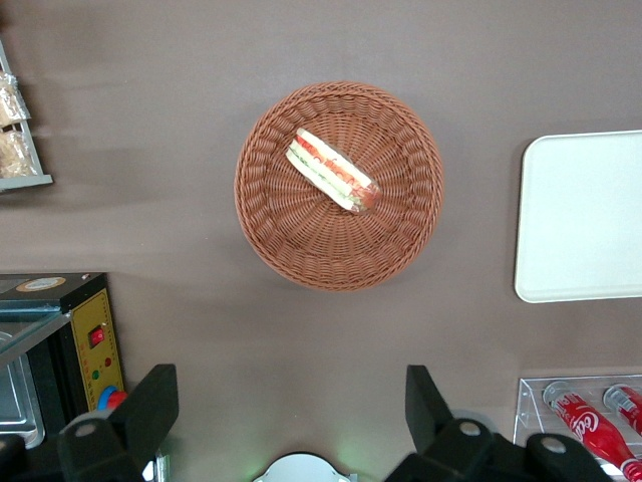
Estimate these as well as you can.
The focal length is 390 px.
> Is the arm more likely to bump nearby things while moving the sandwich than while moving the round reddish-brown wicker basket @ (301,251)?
no
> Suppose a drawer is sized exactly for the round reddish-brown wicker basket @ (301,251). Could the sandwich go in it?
yes
